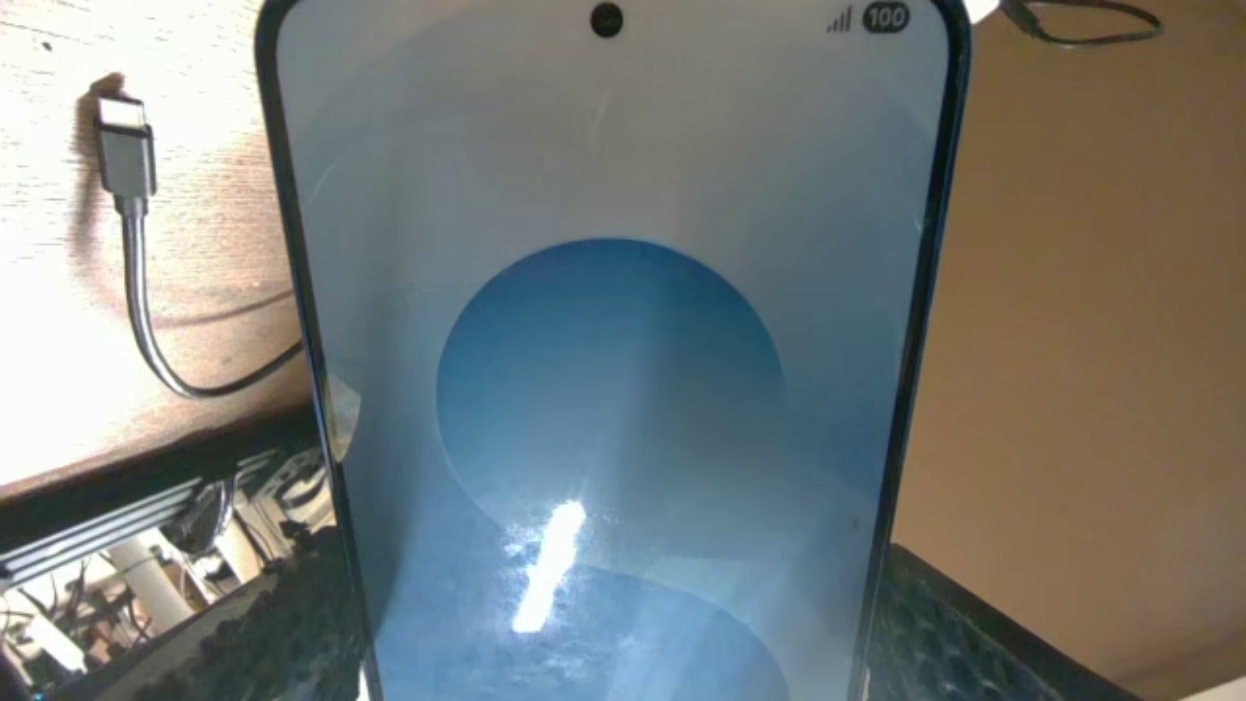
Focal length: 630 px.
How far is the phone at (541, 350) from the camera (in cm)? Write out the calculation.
Actual span ≈ 7.7 cm
Endpoints: (308, 350), (919, 350)
Apparent span = 919 − 308 = 611 px
Depth = focal length × actual span / apparent span = 630 × 7.7 / 611 = 7.9 cm
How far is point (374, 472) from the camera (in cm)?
8.5
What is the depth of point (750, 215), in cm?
7.4
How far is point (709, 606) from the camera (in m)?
0.09
